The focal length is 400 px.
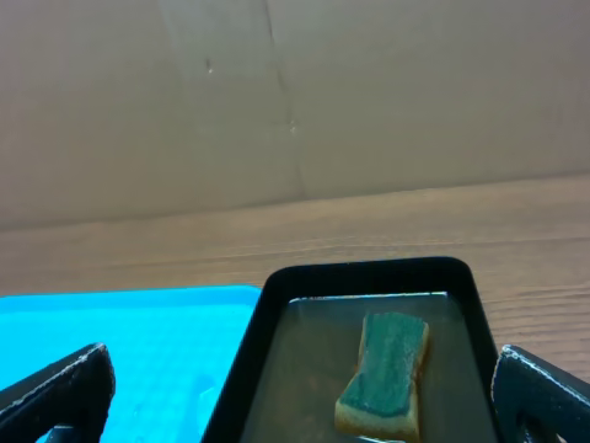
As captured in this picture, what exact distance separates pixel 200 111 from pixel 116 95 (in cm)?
14.1

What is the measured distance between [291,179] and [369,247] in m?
0.214

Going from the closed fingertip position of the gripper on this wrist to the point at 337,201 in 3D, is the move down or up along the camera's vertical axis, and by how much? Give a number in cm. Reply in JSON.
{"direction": "up", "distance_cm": 6.6}

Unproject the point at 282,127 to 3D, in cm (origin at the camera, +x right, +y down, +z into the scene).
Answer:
(-1.9, -14.3, 60.8)

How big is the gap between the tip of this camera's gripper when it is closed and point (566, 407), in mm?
53

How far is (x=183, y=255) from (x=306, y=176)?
225 millimetres

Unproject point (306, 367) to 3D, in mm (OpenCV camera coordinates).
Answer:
(10, 119, 327)

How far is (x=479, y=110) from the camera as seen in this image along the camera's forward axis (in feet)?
1.787

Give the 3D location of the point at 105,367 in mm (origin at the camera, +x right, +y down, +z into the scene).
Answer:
(-44, 34, 93)

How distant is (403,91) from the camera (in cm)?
55.1

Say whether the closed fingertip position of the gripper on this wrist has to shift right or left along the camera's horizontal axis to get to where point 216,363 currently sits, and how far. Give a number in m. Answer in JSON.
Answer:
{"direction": "left", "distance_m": 0.071}

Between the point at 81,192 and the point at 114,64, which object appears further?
the point at 81,192

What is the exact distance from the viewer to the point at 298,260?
1.600ft

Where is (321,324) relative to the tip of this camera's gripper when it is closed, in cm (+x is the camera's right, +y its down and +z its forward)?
(2.3, 6.1, 27.5)

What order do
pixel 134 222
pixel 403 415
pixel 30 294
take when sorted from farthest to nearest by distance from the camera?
pixel 134 222, pixel 30 294, pixel 403 415

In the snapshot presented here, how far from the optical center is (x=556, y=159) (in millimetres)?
557

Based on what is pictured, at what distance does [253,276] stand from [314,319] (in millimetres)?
122

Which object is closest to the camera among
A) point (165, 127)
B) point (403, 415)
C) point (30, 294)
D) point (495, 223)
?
point (403, 415)

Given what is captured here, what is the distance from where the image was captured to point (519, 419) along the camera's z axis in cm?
8.4

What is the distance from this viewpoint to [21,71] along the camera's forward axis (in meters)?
0.643

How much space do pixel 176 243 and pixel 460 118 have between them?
17.68 inches

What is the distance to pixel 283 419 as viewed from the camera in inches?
11.36

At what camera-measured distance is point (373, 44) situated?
20.88 inches

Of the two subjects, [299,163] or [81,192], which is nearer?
[299,163]

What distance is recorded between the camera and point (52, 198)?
0.757 meters

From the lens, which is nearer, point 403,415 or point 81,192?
point 403,415

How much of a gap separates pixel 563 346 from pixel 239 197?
19.78 inches
